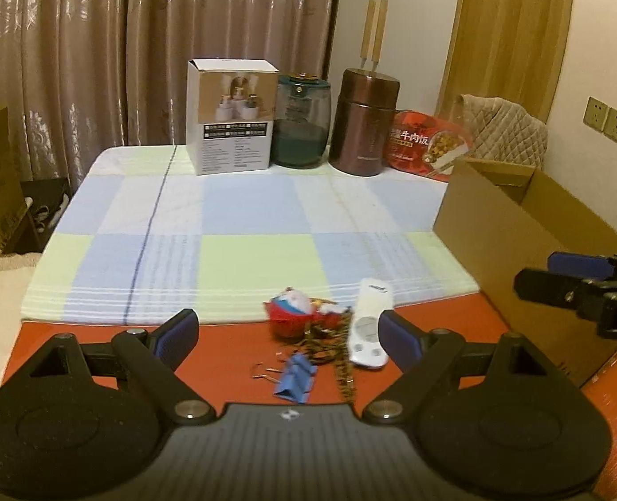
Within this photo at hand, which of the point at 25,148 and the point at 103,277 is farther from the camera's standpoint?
the point at 25,148

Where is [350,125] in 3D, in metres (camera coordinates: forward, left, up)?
(0.575, -0.079, 0.229)

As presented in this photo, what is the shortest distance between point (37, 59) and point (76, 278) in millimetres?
1361

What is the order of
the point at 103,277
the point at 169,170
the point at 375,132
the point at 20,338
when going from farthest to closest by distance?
the point at 375,132
the point at 169,170
the point at 103,277
the point at 20,338

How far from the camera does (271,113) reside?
519mm

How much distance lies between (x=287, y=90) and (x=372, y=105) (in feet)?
0.510

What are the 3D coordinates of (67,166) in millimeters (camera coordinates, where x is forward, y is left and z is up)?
(1258, 1165, 399)

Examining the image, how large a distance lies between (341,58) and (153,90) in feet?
2.593

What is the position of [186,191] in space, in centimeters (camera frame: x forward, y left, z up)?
(48.6, 18.9, 9.2)

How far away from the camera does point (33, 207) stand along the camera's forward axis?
1.031m

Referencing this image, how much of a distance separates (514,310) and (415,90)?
0.671 m

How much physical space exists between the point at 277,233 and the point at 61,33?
1.382 meters

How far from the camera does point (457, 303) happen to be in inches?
15.07

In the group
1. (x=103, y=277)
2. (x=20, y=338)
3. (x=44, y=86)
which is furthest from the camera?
(x=44, y=86)

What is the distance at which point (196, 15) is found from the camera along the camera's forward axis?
1.066m

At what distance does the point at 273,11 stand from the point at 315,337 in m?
1.328

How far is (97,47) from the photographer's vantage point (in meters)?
0.981

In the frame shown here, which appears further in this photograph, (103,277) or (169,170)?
(169,170)

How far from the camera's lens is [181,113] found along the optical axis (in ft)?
4.105

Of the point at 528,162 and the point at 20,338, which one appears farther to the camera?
the point at 528,162

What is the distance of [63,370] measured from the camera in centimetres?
7.2

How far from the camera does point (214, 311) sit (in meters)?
0.320

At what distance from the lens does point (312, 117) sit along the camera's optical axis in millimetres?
553
